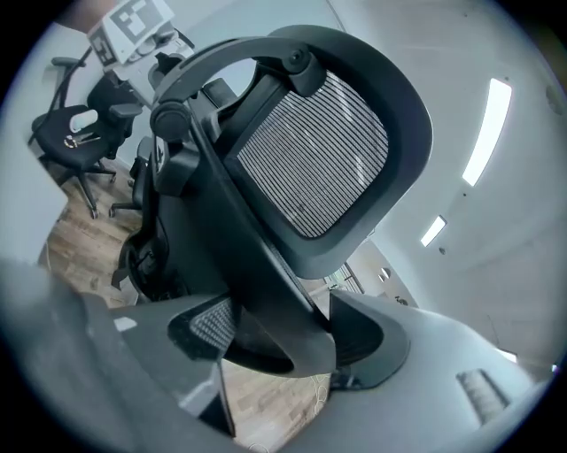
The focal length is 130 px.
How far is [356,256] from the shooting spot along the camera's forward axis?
4061mm

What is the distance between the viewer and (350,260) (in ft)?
13.355

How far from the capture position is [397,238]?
3099 millimetres

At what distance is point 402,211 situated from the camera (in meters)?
2.729

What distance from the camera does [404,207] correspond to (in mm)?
2616

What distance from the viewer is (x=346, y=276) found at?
157.11 inches

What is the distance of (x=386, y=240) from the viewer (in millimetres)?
3428

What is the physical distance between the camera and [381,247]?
3557 millimetres
